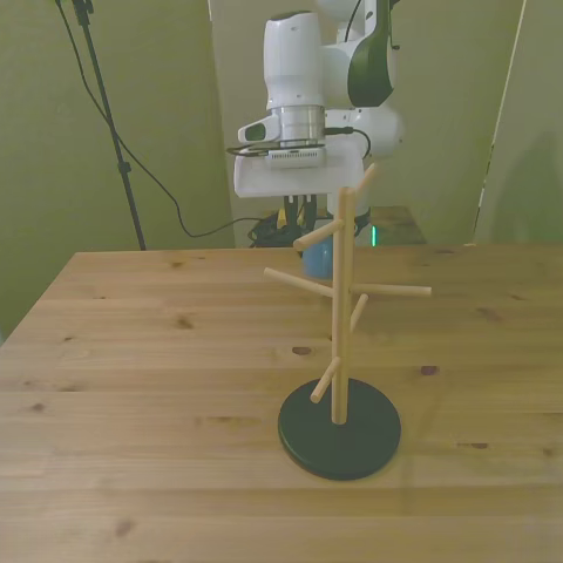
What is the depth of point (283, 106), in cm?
64.8
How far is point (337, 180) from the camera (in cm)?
68.9
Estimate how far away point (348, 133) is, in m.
0.683
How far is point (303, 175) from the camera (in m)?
0.692
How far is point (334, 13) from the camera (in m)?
0.814
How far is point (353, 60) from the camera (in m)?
0.680
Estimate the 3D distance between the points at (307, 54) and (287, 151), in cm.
13.1
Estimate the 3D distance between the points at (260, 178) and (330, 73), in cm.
18.9
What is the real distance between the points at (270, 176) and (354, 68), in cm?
19.9
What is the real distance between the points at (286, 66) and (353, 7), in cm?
24.5
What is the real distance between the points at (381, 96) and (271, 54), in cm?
18.2
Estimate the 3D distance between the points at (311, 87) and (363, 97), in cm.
9.5
